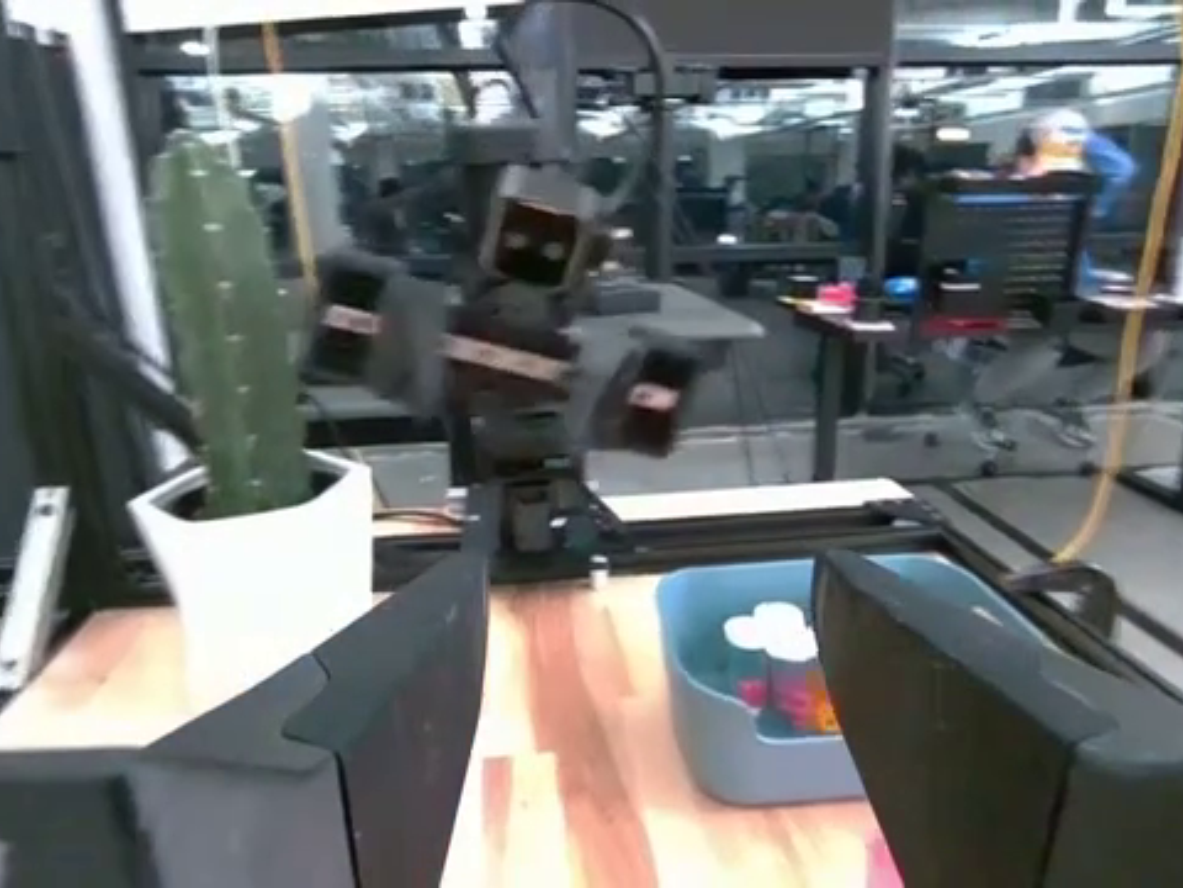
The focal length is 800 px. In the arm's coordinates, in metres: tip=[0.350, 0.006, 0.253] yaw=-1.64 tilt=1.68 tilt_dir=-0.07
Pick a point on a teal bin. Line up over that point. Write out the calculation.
Teal bin: at (757, 765)
Spot straight below the gripper: below the picture
Gap right in the picture ≈ 0.075 m
Gap up in the picture ≈ 0.256 m
Picture right, in the arm's axes = (cos(yaw), sin(yaw)) = (cos(-1.64), sin(-1.64)) = (-0.069, -0.998)
Picture up, in the arm's axes = (-sin(yaw), cos(yaw)) = (0.998, -0.069)
Move = gap right × picture right + gap up × picture up = 0.075 × (-0.069, -0.998) + 0.256 × (0.998, -0.069) = (0.250, -0.093) m
New position = tip + move = (0.350, 0.006) + (0.250, -0.093) = (0.600, -0.087) m
Distance to move = √(0.250² + (-0.093)²) = 0.267 m
Lined up before moving (within 0.02 m)? 0.267 ≥ 0.02, so no
